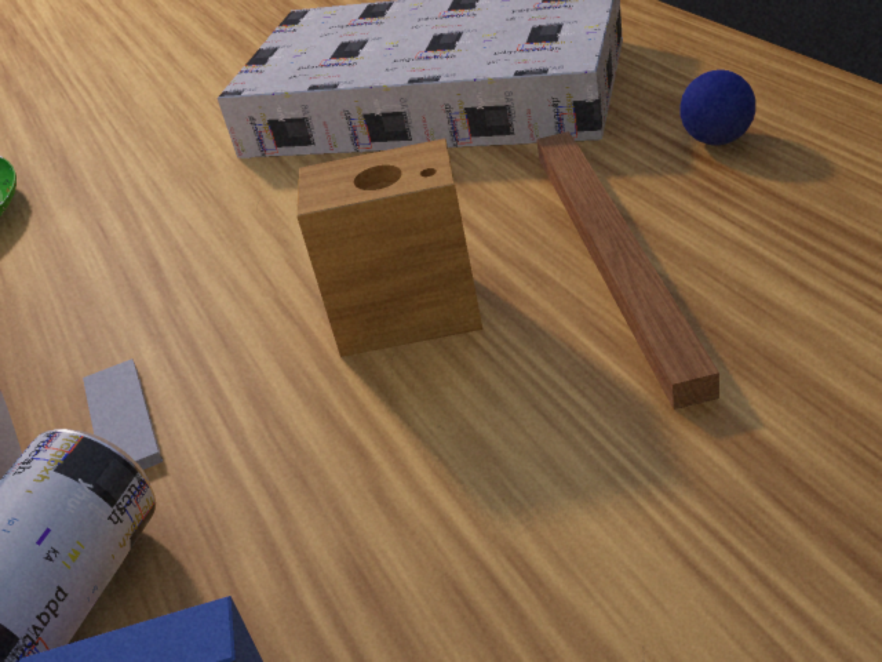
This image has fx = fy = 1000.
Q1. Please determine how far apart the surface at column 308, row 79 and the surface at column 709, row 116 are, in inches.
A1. Roughly 9.5 inches

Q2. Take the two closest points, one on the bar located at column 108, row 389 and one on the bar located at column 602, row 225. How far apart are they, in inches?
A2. Roughly 8.3 inches

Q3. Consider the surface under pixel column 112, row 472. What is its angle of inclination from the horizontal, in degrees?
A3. Roughly 53 degrees

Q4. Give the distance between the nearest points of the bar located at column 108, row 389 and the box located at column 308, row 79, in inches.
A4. Roughly 8.0 inches

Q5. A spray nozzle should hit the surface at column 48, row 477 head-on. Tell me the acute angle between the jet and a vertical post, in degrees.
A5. Roughly 16 degrees

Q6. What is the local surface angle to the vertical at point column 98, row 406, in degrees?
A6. Roughly 90 degrees

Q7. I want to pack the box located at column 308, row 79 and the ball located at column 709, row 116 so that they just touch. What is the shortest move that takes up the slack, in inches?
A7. Roughly 1.8 inches

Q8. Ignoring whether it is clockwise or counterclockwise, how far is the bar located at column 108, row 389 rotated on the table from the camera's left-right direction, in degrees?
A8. Roughly 67 degrees

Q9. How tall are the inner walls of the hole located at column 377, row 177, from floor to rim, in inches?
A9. Roughly 0.3 inches

